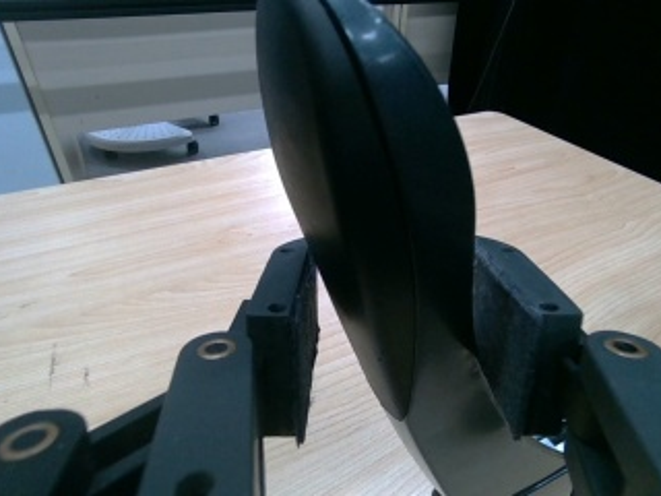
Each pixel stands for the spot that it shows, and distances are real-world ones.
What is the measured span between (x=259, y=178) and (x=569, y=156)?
0.42 meters

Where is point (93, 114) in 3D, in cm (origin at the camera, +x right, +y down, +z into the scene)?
(-71.5, -40.4, 137.5)

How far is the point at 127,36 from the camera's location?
4.257 feet

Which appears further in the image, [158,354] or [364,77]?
[158,354]

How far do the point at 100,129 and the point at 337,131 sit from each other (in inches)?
61.22

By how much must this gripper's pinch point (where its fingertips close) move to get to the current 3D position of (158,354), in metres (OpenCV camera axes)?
(-0.133, 0.066, 0.201)

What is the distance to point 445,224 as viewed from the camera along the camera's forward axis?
72 mm

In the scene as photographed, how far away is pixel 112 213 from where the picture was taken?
46.5 cm

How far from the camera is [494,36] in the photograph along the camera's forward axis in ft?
4.62

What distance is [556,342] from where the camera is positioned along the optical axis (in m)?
0.07

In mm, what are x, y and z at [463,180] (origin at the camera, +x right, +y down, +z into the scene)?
(21, -11, 71)

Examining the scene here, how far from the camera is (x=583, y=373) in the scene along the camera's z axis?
0.07 meters

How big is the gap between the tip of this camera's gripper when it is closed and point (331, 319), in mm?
235

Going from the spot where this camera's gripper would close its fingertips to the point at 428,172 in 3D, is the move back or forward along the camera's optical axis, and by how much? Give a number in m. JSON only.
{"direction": "back", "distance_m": 0.044}

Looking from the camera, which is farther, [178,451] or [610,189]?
[610,189]

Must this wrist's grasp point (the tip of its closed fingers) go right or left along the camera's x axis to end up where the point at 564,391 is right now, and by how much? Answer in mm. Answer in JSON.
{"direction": "right", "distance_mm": 24}

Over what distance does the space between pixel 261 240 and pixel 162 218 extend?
4.38 inches

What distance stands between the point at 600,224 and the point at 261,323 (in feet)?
1.58

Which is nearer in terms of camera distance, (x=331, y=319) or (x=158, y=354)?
(x=158, y=354)

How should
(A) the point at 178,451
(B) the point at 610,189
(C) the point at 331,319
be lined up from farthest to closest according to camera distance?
(B) the point at 610,189, (C) the point at 331,319, (A) the point at 178,451

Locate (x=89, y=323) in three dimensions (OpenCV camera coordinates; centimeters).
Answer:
(-17.9, 5.6, 33.9)

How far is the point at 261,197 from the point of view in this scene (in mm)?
494

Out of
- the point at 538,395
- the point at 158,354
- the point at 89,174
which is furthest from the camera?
the point at 89,174

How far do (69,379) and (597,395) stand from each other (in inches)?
12.69

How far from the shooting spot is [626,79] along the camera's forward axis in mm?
1222

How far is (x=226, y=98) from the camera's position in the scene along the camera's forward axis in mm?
1545

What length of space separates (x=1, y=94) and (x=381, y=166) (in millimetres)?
1473
